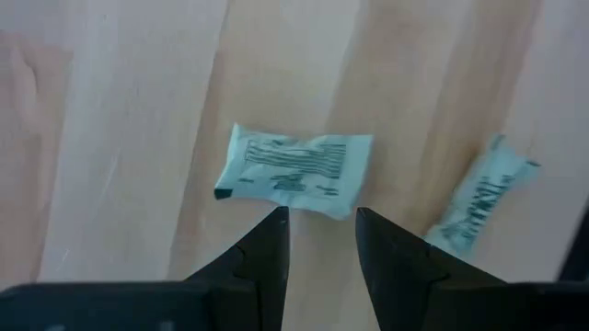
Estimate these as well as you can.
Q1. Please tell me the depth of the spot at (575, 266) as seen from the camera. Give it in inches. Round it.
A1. Roughly 6 in.

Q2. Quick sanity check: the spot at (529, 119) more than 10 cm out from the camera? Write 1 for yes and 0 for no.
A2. 1

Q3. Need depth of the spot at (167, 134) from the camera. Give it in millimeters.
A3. Roughly 106 mm.

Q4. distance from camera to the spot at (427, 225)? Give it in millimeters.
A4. Approximately 132 mm.

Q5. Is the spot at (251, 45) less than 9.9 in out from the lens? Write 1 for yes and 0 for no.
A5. 1

